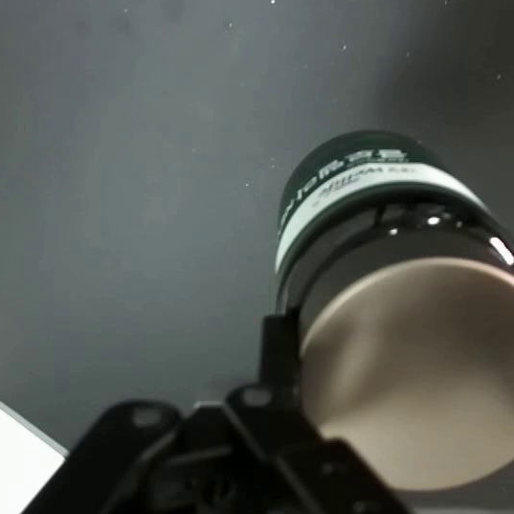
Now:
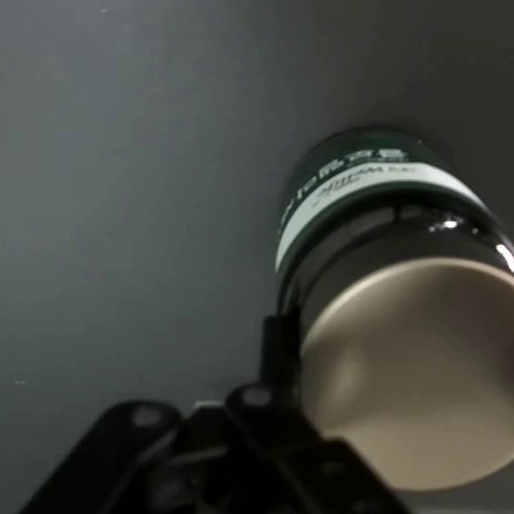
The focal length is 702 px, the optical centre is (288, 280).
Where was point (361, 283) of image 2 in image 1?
moved
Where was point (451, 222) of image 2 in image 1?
moved
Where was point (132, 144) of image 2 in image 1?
[255, 252]
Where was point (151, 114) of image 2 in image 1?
[264, 236]
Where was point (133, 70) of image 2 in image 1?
[252, 215]
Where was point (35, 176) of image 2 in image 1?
[206, 275]
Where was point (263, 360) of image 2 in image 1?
on the gripper
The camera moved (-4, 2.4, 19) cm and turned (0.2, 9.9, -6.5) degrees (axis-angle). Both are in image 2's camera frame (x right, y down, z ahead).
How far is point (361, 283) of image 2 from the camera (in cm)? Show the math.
Same point in image 1: it moved, so can't triangulate
Estimated depth: about 14.0 cm
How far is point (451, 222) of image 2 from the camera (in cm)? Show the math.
Same point in image 1: it moved, so can't triangulate
Estimated depth: about 15.7 cm
